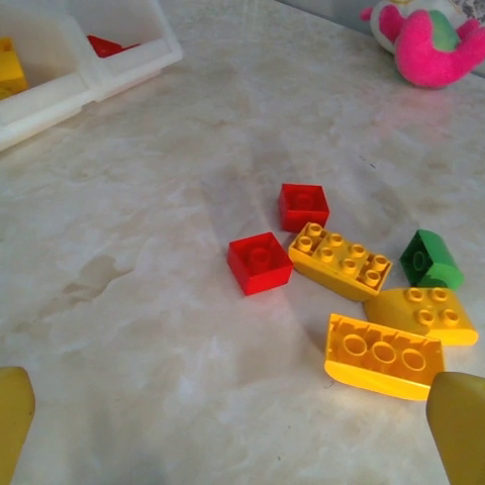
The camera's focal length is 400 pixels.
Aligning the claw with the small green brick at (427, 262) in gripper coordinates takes 131 mm to the right and 52 mm down.
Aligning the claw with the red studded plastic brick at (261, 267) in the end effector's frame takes 20 mm to the right and 50 mm down.
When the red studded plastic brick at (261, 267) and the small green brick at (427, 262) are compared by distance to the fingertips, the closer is the red studded plastic brick.
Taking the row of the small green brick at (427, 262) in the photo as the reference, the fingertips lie below it.
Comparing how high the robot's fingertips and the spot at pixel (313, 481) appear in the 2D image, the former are higher.
